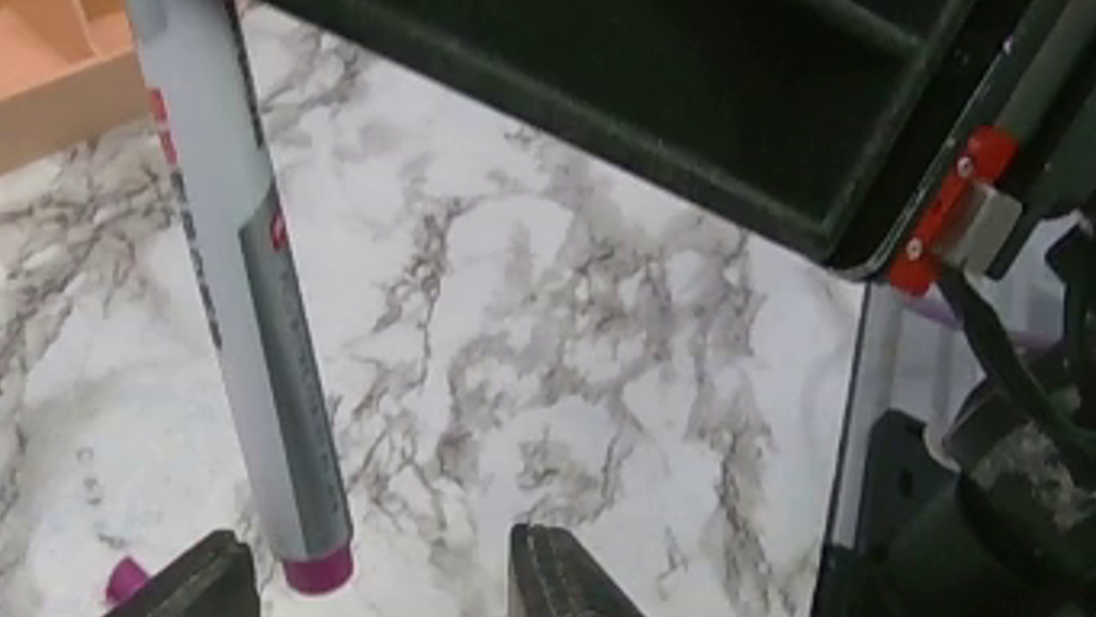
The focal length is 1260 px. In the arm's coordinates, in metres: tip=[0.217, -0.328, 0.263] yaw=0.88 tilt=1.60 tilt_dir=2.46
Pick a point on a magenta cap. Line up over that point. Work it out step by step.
Magenta cap: at (310, 576)
Going straight down, the gripper lands at: (366, 581)
Error right in the picture ≈ -0.006 m
Error up in the picture ≈ 0.001 m
Picture right, in the arm's axes = (cos(yaw), sin(yaw)) = (cos(0.88), sin(0.88)) = (0.637, 0.771)
Picture up, in the arm's axes = (-sin(yaw), cos(yaw)) = (-0.771, 0.637)
Move = error right · picture right + error up · picture up = -0.006 · (0.637, 0.771) + 0.001 · (-0.771, 0.637) = (-0.005, -0.004) m
Target = tip + move = (0.217, -0.328) + (-0.005, -0.004) = (0.212, -0.332) m
Length of the move = √((-0.005)² + (-0.004)²) = 0.006 m
Lined up already (within 0.02 m)? 0.006 < 0.02, so yes
